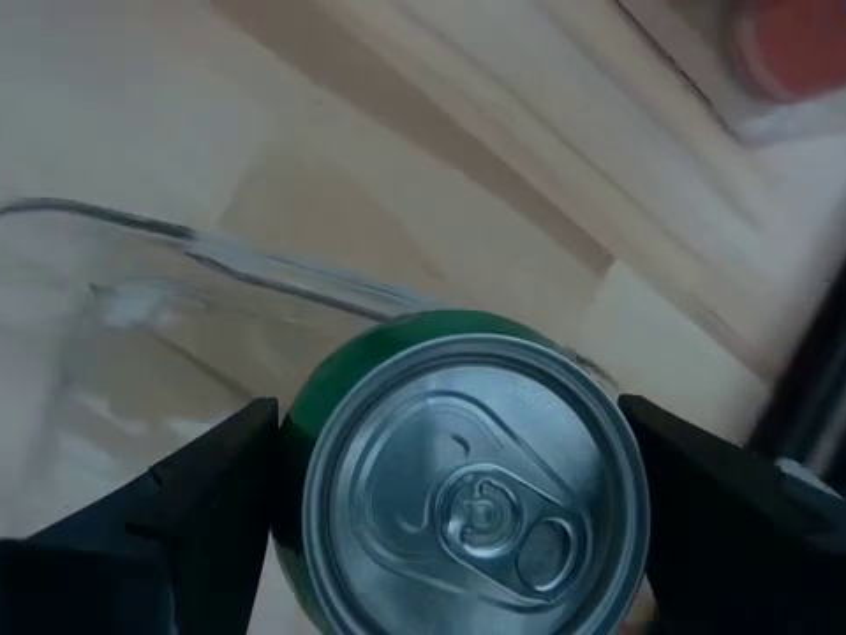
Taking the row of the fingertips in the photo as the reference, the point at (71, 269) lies above it.
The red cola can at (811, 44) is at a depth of 242 millimeters.
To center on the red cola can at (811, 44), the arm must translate right.
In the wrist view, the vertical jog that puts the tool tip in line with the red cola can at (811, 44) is 80 millimeters up.
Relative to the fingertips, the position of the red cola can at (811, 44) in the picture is higher.
